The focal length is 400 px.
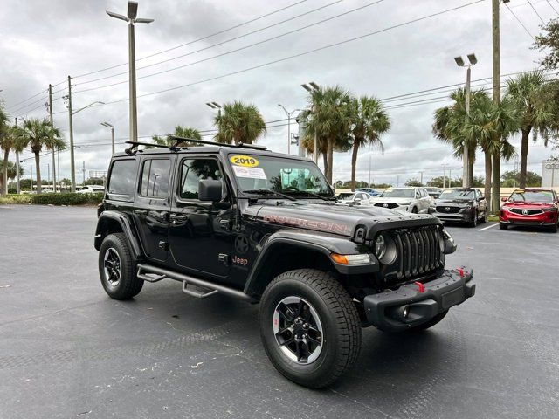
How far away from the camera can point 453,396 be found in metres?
2.93

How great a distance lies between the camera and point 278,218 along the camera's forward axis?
11.2ft

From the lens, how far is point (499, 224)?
653 inches

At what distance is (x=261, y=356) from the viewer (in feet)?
11.7

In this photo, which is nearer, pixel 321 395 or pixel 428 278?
pixel 321 395

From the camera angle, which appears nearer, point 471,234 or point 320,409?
point 320,409

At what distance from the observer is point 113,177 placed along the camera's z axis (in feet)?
18.0

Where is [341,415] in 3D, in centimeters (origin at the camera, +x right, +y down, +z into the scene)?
(42, 137, 267)

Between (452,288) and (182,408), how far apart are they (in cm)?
226

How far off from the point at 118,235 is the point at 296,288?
123 inches

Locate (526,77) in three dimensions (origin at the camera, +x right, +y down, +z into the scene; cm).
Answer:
(1372, -736, 2233)

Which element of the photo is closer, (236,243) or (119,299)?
(236,243)

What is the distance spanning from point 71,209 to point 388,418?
90.0 ft

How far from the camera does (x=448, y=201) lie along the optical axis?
16469 millimetres

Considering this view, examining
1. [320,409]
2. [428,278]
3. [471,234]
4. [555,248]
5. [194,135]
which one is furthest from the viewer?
[194,135]

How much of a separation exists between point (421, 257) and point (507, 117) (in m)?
18.7

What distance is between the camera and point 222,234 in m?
3.83

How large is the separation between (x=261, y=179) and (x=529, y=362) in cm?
295

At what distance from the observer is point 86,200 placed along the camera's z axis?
31.5 meters

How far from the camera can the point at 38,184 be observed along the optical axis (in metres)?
37.4

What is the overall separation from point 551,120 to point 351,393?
2243cm

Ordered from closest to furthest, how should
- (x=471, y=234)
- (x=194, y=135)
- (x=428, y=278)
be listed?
(x=428, y=278)
(x=471, y=234)
(x=194, y=135)

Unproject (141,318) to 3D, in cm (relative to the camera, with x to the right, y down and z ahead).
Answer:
(-158, 124, 459)
